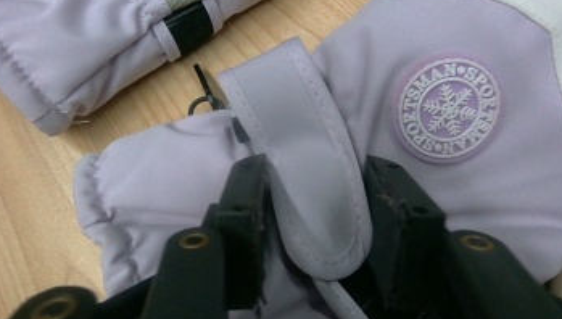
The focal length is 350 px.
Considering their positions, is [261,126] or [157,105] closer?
[261,126]

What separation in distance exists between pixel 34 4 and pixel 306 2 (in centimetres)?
10.2

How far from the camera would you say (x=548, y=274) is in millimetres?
89

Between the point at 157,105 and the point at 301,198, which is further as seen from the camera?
the point at 157,105

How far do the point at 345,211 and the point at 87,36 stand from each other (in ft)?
0.333

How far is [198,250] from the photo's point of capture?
0.065 m

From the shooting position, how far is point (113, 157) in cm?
10.9

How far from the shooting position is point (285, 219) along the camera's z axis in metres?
0.089

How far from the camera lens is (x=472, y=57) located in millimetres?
101

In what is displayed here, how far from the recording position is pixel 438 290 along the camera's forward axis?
6.8cm

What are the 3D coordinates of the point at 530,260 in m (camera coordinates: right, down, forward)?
(0.066, 0.026, 0.091)

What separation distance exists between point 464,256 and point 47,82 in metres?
0.126

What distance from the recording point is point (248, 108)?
8.9 centimetres

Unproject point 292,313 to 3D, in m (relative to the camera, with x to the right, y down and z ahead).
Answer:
(0.003, 0.040, 0.090)

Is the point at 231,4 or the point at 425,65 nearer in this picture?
the point at 425,65

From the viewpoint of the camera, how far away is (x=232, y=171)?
0.088 metres

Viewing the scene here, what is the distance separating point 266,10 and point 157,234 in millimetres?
106
